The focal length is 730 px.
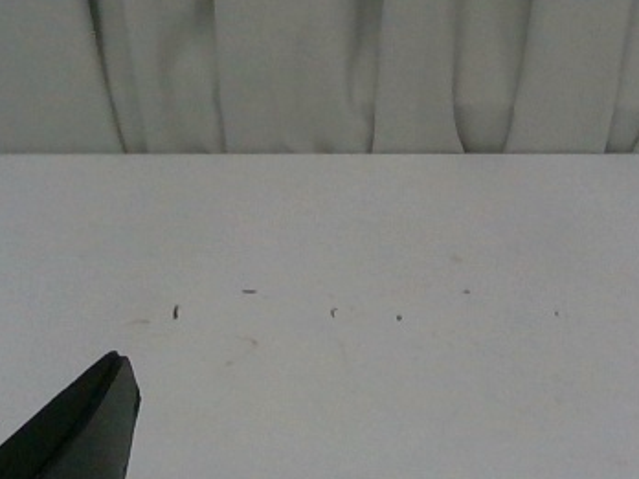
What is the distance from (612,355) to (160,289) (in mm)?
322

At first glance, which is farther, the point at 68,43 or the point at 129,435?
the point at 68,43

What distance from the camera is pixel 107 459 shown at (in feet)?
0.311

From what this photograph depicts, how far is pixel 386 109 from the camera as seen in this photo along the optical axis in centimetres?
61.7

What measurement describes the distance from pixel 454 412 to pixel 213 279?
0.212 meters

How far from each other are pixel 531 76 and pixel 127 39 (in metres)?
0.339

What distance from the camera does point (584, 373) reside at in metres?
0.468

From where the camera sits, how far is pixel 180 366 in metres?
0.481

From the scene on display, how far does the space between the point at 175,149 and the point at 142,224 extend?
0.078m

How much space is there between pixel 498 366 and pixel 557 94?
0.261 m

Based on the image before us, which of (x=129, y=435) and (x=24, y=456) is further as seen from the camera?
(x=129, y=435)

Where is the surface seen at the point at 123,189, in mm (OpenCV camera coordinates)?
(-184, -47, 692)

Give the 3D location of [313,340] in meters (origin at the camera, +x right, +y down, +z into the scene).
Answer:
(-0.004, 0.068, 0.499)

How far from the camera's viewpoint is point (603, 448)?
41.9 centimetres

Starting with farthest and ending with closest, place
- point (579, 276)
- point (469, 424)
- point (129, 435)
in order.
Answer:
1. point (579, 276)
2. point (469, 424)
3. point (129, 435)

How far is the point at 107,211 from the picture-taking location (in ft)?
2.157

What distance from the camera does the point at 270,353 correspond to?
19.22 inches

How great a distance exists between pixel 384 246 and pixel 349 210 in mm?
68

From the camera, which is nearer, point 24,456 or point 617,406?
point 24,456

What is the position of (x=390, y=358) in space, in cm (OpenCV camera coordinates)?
(4.6, 7.7, 48.3)

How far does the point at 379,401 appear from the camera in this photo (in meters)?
0.453

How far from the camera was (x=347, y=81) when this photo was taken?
61.9 cm

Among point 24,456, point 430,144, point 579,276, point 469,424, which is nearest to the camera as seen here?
point 24,456
